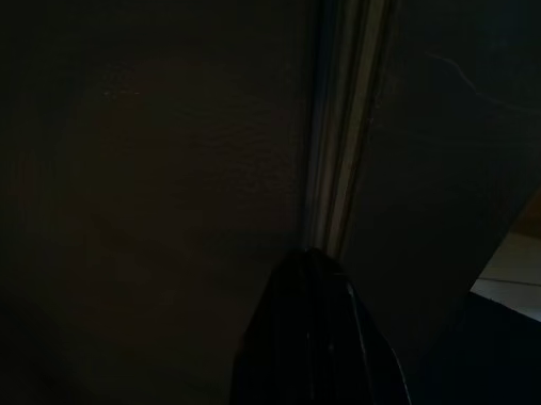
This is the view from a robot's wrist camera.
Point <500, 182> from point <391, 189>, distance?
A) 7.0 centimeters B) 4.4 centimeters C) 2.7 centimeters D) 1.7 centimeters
C)
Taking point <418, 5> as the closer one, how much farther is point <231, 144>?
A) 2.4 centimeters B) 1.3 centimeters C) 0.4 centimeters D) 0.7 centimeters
A)
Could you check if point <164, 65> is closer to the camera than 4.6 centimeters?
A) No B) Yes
A)
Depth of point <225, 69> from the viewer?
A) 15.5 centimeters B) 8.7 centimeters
B)
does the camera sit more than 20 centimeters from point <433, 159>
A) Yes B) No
B)
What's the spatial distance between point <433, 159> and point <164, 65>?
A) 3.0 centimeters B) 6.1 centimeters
B)
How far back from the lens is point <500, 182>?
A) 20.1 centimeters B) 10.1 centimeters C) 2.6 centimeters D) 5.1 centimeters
B)
